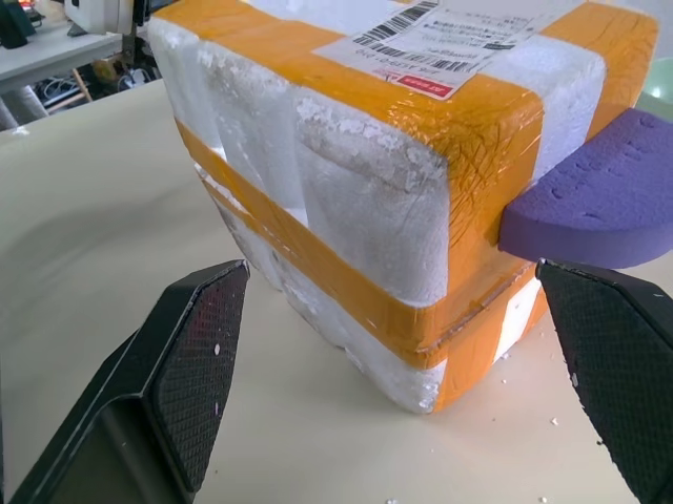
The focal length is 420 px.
Give me the depth of the spot at pixel (x=575, y=327). Measure in millimetres. Roughly is fine. Digits only.
Answer: 87
Give me the depth of the spot at pixel (x=605, y=277). Measure in millimetres. Roughly is fine. Digits only.
Answer: 79
Give me the depth of the spot at pixel (x=607, y=183). Measure in millimetres. Roughly is fine. Digits only.
Answer: 131
